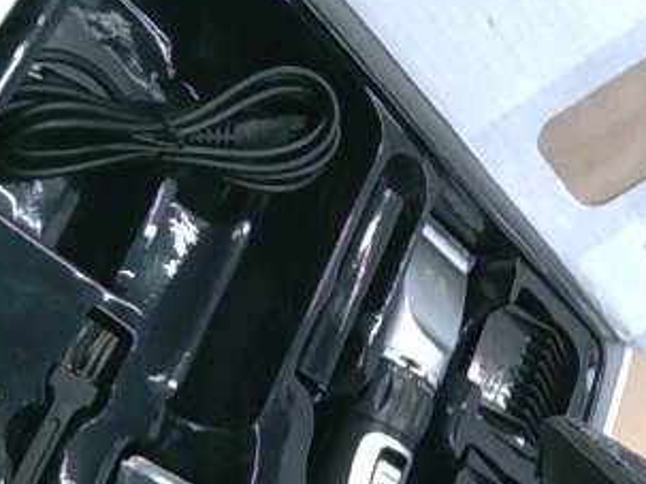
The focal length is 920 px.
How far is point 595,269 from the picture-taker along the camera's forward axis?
334mm

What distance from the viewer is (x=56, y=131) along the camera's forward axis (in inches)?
8.86

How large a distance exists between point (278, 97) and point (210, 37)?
0.03 m

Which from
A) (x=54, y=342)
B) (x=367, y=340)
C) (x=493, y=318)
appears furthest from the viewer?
(x=493, y=318)

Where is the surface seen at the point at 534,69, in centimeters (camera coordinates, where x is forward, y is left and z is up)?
(27.3, -6.2, 5.1)

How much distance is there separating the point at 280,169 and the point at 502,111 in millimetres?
71

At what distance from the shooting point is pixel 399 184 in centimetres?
28.5

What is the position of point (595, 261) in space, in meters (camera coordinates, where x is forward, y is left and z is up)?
(0.332, -0.098, -0.007)

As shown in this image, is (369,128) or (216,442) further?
(369,128)

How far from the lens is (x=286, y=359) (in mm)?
249

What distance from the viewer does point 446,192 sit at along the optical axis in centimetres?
30.4

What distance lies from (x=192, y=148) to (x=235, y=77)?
0.03m

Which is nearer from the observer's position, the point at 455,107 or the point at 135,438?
the point at 135,438

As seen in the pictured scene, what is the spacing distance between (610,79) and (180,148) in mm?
131

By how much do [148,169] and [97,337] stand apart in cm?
5.7

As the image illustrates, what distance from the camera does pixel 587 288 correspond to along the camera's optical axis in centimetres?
34.0

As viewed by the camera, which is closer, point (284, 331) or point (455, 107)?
point (284, 331)

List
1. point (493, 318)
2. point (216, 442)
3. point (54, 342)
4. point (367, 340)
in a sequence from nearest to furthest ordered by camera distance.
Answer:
point (54, 342), point (216, 442), point (367, 340), point (493, 318)

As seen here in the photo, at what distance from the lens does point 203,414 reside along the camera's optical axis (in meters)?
0.24

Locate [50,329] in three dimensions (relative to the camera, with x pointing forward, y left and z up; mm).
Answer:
(198, 59, -19)

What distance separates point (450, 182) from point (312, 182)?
0.05m

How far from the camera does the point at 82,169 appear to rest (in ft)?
0.79

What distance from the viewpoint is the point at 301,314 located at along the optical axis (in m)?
0.26
